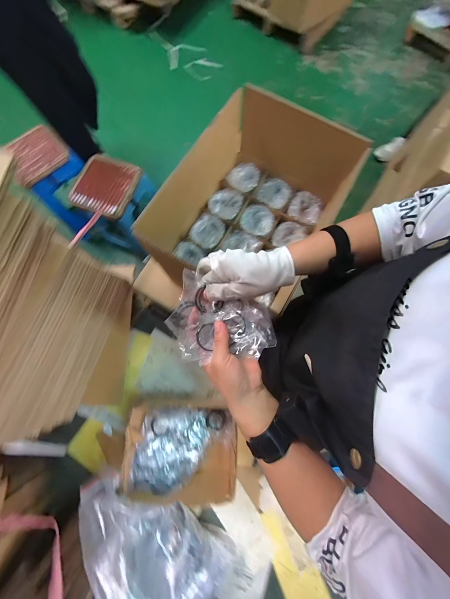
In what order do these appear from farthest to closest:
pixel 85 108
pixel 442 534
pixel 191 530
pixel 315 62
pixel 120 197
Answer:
pixel 315 62, pixel 85 108, pixel 120 197, pixel 191 530, pixel 442 534

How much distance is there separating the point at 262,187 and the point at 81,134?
141.7 centimetres

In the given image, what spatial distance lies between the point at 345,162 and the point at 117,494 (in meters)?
0.86

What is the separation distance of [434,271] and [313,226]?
1.724 ft

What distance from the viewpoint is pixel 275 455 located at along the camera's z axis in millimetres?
275

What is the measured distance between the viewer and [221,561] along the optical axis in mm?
401

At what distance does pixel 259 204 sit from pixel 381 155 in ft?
4.64

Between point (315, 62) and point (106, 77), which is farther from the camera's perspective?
point (315, 62)

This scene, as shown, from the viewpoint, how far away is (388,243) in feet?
0.98

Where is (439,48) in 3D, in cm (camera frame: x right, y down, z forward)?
(155.7, -182.5, 159.2)

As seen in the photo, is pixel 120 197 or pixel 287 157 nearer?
pixel 287 157

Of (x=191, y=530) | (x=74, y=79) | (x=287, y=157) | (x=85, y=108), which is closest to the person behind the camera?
(x=191, y=530)

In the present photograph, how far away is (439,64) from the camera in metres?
1.58

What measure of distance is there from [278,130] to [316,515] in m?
0.78

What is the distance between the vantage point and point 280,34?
68.43 inches

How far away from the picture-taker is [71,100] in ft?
4.10

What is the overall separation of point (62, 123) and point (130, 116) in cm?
39.5

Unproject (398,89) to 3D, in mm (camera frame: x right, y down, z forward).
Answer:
(1252, -1518, 1580)

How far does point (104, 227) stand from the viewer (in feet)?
3.95

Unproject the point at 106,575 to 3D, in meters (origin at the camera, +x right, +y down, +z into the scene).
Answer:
(-0.177, 0.413, 0.328)

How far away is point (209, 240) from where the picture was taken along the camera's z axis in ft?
2.17

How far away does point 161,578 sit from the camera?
1.202 ft
